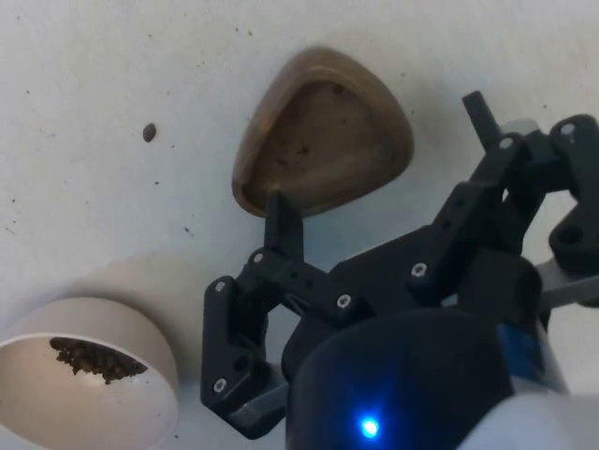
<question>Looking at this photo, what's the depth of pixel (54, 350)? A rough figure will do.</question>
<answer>The distance from the camera to pixel (54, 350) is 38 centimeters.</answer>
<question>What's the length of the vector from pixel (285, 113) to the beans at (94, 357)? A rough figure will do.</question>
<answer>The vector from pixel (285, 113) to the beans at (94, 357) has a length of 22 centimeters.</answer>
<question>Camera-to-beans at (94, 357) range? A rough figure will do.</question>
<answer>The beans at (94, 357) have a depth from the camera of 38 centimeters.</answer>
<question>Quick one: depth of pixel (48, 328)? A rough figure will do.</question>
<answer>The distance from the camera to pixel (48, 328) is 30 centimeters.</answer>
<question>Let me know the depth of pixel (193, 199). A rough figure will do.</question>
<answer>Seen from the camera, pixel (193, 199) lies at a depth of 32 centimeters.</answer>
